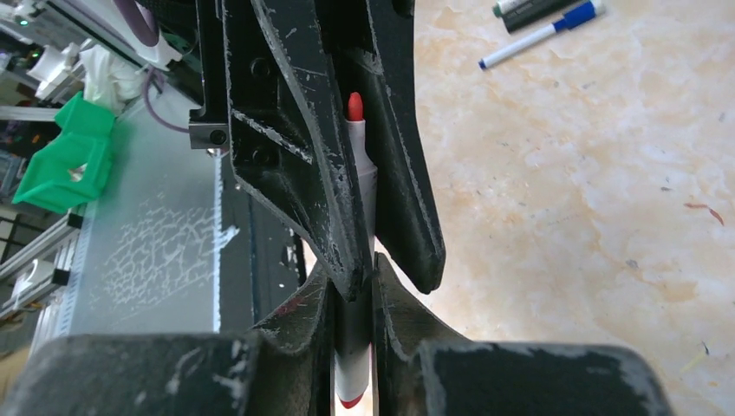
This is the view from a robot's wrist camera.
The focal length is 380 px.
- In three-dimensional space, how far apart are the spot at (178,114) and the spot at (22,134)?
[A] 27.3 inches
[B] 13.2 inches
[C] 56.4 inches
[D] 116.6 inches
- D
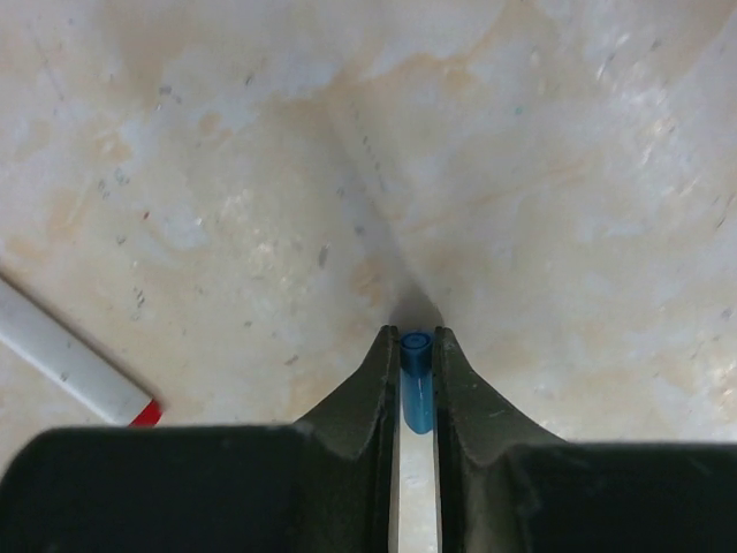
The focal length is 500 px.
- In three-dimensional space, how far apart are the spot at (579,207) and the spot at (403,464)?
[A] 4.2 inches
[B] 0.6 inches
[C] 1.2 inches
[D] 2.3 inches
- A
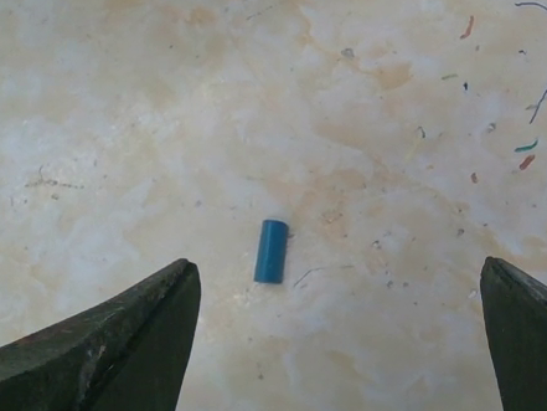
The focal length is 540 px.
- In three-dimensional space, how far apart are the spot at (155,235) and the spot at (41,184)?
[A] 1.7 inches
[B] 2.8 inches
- B
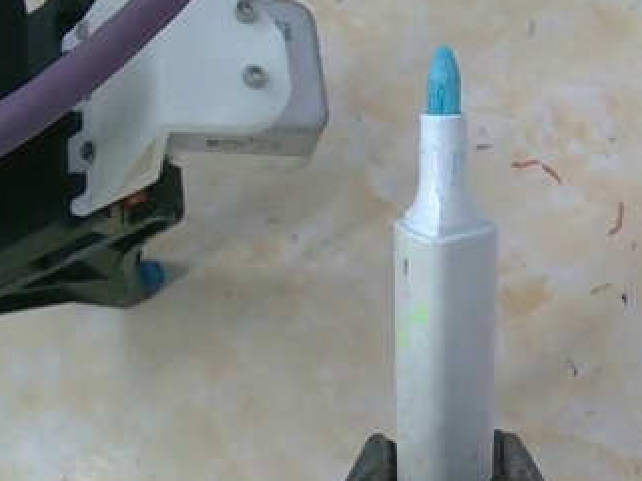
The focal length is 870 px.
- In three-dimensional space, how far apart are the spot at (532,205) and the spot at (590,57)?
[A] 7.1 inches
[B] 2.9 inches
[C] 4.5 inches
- B
